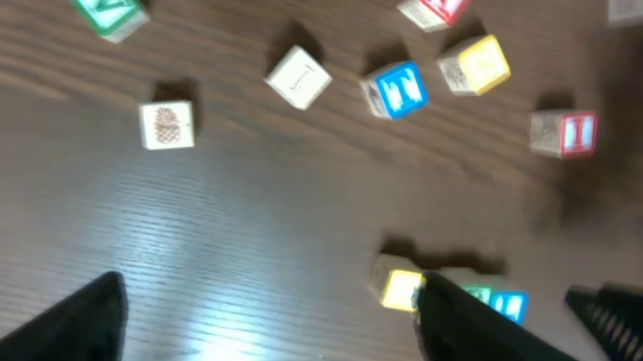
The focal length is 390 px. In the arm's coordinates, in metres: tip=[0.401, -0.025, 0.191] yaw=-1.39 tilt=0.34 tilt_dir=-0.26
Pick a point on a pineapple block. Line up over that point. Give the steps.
Pineapple block: pixel (165, 116)
Spot straight below the gripper: (227, 165)
Offset right in the picture ~ -0.041 m
Offset up in the picture ~ 0.038 m
Picture right, in the arm's axes = (cos(yaw), sin(yaw)) = (cos(-1.39), sin(-1.39)) = (0.180, -0.984)
Picture up, in the arm's axes = (-sin(yaw), cos(yaw)) = (0.984, 0.180)
Move = offset right * picture right + offset up * picture up = -0.041 * (0.180, -0.984) + 0.038 * (0.984, 0.180) = (0.030, 0.047) m
Target = tip + move = (0.401, -0.025) + (0.030, 0.047) = (0.431, 0.022) m
Distance to move = sqrt(0.030**2 + 0.047**2) = 0.056 m
Lined up to begin with (within 0.02 m)? 0.056 >= 0.02, so no
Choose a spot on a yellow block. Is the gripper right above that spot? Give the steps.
Yellow block: pixel (485, 68)
Spot straight below the gripper: (227, 165)
Offset right in the picture ~ 0.181 m
Offset up in the picture ~ 0.073 m
Picture right, in the arm's axes = (cos(yaw), sin(yaw)) = (cos(-1.39), sin(-1.39)) = (0.180, -0.984)
Picture up, in the arm's axes = (-sin(yaw), cos(yaw)) = (0.984, 0.180)
Move = offset right * picture right + offset up * picture up = 0.181 * (0.180, -0.984) + 0.073 * (0.984, 0.180) = (0.104, -0.165) m
Target = tip + move = (0.401, -0.025) + (0.104, -0.165) = (0.505, -0.190) m
Distance to move = sqrt(0.104**2 + (-0.165)**2) = 0.195 m
Lined up (within 0.02 m)? 0.195 >= 0.02, so no
